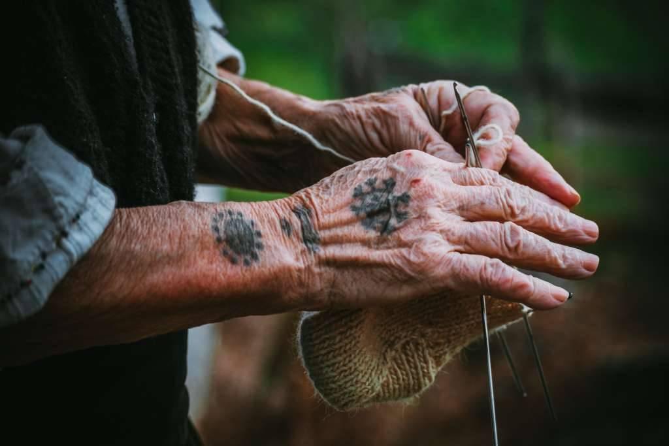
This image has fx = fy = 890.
Pixel (472, 215) sits 50 centimeters from the camera.
By my estimate, the knitted sock at (390, 346) is 57 centimeters from the camera.
Relative to the camera, pixel (70, 319) sits at a depth of 45 centimeters.
Depth-wise, of pixel (192, 271) and pixel (229, 176), the nearer is pixel (192, 271).
From pixel (472, 215) to the knitted sock at (390, 346) it is 12 centimeters.
A string stretched from pixel (70, 319) to pixel (192, 271) would measure 7 centimeters.
